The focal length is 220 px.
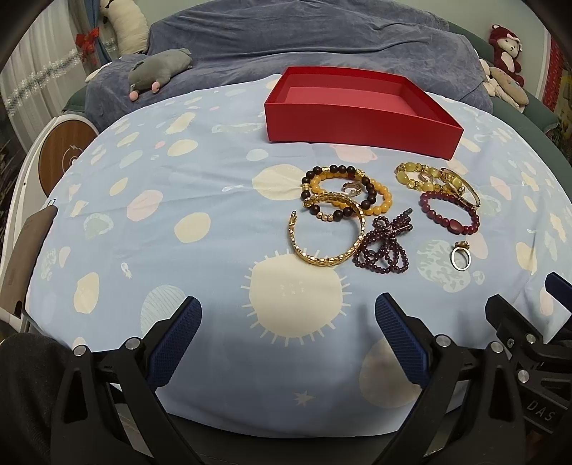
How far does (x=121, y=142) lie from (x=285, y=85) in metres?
0.347

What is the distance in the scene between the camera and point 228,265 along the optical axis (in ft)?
0.505

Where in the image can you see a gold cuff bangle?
(327, 233)

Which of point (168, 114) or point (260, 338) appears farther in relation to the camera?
point (168, 114)

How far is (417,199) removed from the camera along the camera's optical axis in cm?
18.1

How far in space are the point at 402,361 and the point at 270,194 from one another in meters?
0.163

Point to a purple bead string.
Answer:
[386,243]

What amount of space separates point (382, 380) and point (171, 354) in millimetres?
114

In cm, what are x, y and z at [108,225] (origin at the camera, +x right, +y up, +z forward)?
(-19.9, 0.7, 18.8)

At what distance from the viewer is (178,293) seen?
14.2cm

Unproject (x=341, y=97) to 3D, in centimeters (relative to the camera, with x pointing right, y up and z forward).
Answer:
(10.0, 24.6, 33.7)

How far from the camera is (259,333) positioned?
0.124 metres

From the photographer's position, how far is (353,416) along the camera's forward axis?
8.7 cm

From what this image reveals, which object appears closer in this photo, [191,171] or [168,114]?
[191,171]

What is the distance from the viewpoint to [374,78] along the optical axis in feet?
1.117

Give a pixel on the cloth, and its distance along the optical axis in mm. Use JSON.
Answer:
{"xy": [178, 200], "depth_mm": 199}

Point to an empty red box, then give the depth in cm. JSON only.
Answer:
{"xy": [357, 132], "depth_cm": 22.4}

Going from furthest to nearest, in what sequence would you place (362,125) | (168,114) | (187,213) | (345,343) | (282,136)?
(168,114), (282,136), (362,125), (187,213), (345,343)

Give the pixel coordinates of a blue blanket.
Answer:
[321,39]

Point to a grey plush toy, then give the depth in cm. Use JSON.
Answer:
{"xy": [157, 68], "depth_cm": 69.8}

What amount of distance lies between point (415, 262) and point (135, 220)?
0.845ft

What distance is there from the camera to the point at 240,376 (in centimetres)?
10.8

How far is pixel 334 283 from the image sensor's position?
0.462 feet
